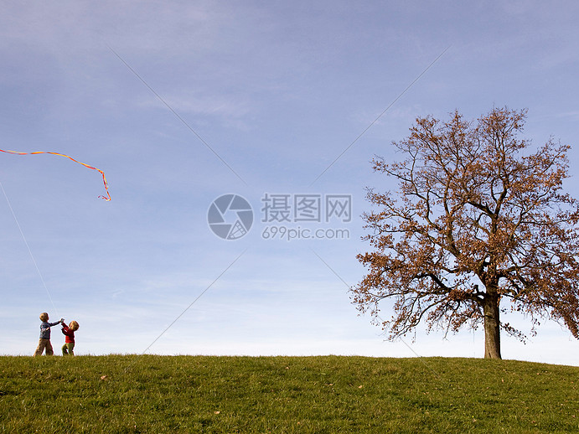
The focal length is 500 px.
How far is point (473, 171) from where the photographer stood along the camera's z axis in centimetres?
2810

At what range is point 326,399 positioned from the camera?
629 inches

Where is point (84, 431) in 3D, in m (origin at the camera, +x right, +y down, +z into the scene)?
(-5.11, 5.33, 12.23)

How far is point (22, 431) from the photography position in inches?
469

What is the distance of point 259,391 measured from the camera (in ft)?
52.9

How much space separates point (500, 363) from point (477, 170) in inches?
414

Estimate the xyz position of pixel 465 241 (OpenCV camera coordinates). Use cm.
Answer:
(929, 131, 2636)

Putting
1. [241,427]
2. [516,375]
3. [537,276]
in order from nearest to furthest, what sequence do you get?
[241,427] → [516,375] → [537,276]

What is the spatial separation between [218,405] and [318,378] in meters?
4.75

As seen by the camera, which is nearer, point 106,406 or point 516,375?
point 106,406

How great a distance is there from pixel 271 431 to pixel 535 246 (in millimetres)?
18757

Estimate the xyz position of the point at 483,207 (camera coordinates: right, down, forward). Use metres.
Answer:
(11.21, -0.55, 28.81)

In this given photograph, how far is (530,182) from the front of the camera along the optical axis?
26543 millimetres

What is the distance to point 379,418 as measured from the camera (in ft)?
48.3

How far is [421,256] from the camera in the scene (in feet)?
88.0

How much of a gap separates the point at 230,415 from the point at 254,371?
432cm

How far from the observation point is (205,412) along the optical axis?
14.1 m

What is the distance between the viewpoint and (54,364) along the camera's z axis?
17.1 meters

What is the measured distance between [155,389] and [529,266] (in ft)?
64.9

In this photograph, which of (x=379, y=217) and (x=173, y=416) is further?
(x=379, y=217)

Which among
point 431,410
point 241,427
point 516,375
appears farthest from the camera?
point 516,375

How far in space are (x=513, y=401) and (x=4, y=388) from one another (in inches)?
653

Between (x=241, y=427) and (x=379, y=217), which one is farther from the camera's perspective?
(x=379, y=217)
